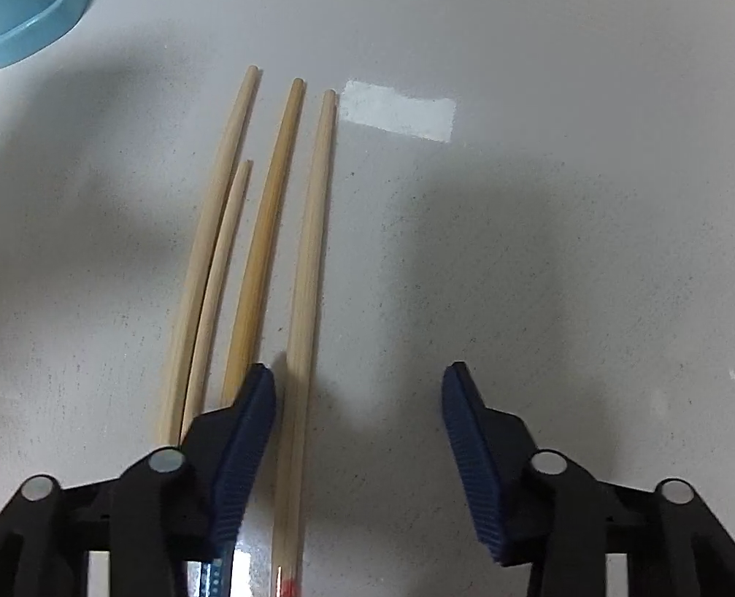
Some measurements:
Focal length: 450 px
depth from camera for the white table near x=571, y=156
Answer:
Maybe 15.3 centimeters.
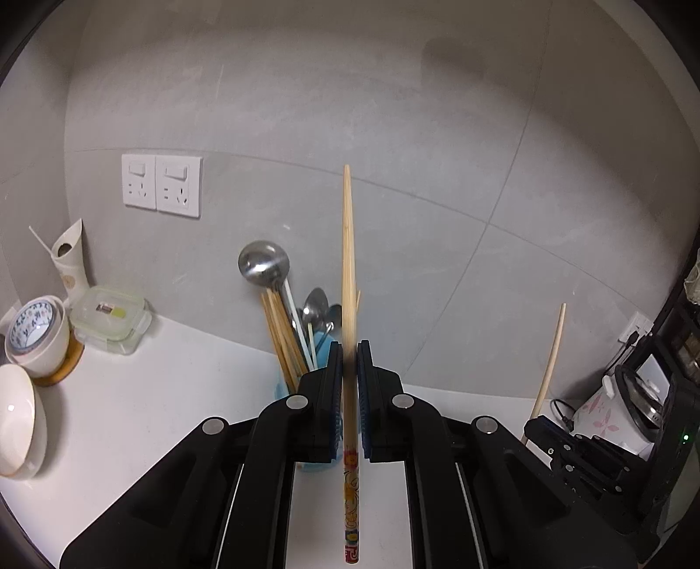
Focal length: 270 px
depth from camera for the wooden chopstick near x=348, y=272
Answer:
Maybe 14.6 centimeters.
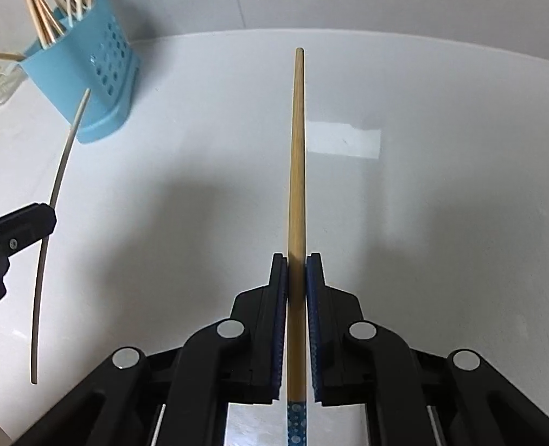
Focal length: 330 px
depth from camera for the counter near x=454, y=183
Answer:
Maybe 23.9 centimeters.
